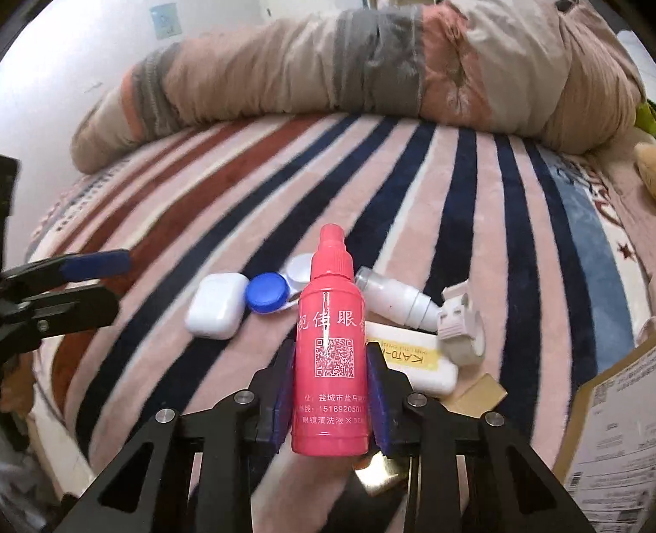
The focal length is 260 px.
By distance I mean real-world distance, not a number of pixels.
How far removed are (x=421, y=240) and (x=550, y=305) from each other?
0.12m

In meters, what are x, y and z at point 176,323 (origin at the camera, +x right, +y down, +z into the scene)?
(-0.118, 0.043, 0.179)

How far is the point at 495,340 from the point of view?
142 millimetres

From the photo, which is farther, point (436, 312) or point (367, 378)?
point (436, 312)

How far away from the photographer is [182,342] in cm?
16.7

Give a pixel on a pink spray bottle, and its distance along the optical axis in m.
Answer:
[330, 363], 0.095 m

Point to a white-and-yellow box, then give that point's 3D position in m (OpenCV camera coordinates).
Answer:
(413, 363), at (0.046, 0.052, 0.130)

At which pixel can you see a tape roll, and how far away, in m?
[463, 340], 0.120 m

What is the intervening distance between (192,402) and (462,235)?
24.5 centimetres

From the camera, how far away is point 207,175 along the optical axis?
1.116 ft

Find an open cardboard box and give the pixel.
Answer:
[619, 440]

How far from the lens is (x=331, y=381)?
0.296 ft

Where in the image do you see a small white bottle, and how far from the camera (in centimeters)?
(398, 299), 15.3 centimeters

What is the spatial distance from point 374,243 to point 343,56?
364 mm

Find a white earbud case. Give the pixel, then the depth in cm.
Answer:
(216, 305), 16.7 cm

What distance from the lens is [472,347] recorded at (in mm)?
118

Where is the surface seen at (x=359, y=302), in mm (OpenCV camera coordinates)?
(14, 16, 116)

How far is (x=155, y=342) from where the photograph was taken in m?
0.17

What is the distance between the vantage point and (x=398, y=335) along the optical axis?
0.467ft

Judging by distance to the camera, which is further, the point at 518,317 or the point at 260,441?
the point at 518,317

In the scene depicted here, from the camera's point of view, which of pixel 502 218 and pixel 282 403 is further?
pixel 502 218

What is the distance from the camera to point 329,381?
0.296 feet
